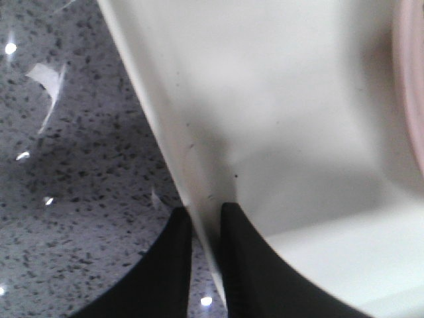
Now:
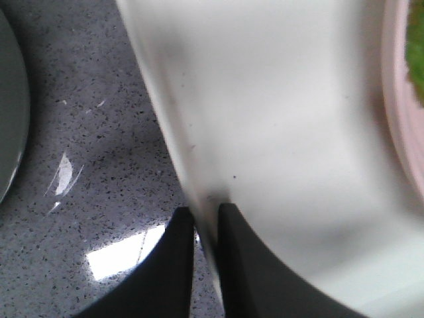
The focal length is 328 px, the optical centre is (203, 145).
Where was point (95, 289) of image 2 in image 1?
out of view
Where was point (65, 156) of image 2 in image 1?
out of view
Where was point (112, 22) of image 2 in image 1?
out of view
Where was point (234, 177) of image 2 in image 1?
moved
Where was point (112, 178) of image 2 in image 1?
[80, 175]
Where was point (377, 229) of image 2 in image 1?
out of view
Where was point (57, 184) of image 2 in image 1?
out of view
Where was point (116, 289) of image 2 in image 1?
on the gripper
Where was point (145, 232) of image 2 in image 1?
hidden
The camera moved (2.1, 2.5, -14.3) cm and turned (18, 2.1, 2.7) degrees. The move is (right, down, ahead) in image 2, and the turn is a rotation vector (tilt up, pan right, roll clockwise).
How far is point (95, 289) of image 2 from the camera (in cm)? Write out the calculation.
In image 1: out of view, so can't triangulate
Depth: about 25.0 cm
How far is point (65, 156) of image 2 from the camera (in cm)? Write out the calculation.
In image 1: out of view, so can't triangulate
Depth: about 25.3 cm
